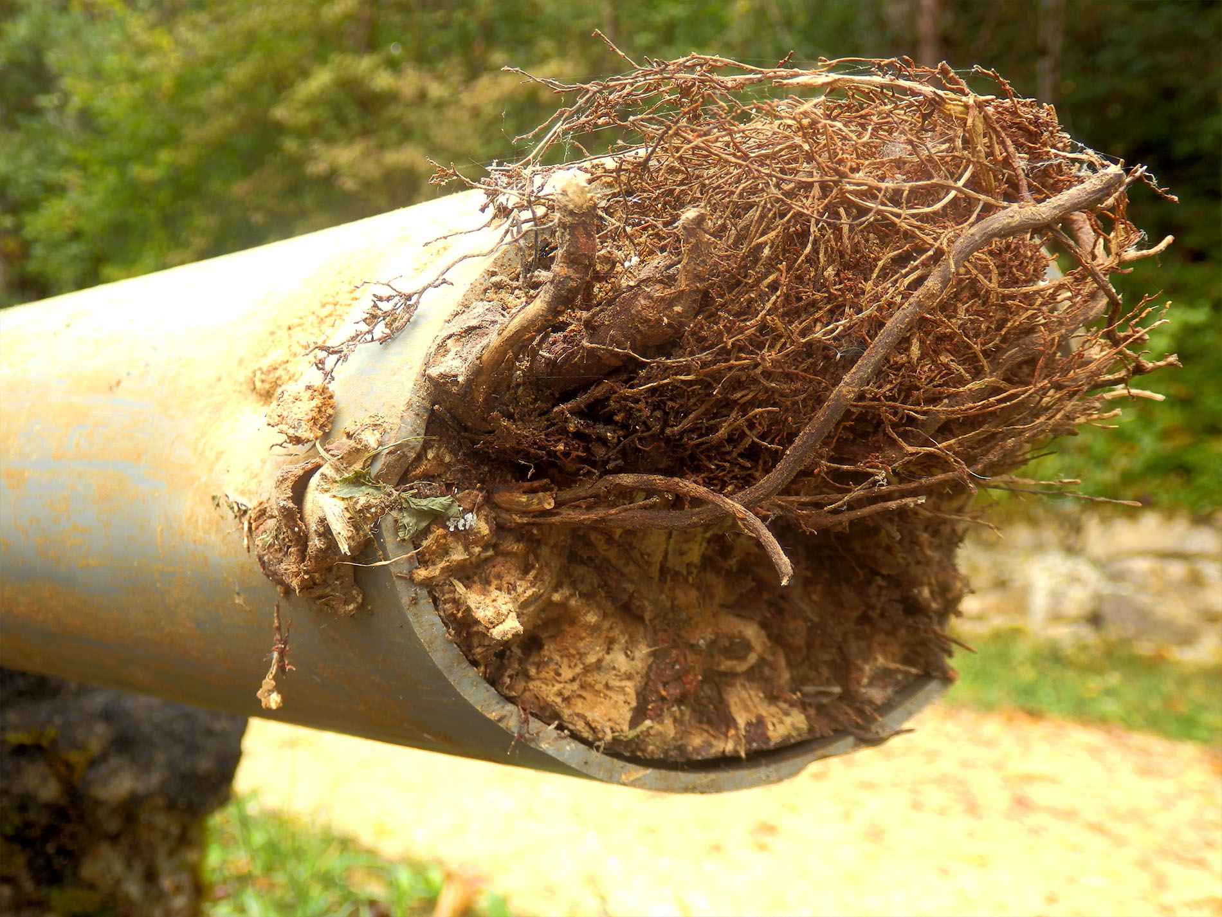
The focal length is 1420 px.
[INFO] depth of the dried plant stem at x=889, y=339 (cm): 37.1
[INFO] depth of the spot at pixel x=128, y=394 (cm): 47.9
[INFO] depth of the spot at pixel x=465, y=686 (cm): 40.3
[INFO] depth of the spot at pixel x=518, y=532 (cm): 41.6
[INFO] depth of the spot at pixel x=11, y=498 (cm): 50.0
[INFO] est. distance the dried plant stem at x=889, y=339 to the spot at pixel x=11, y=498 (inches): 12.4
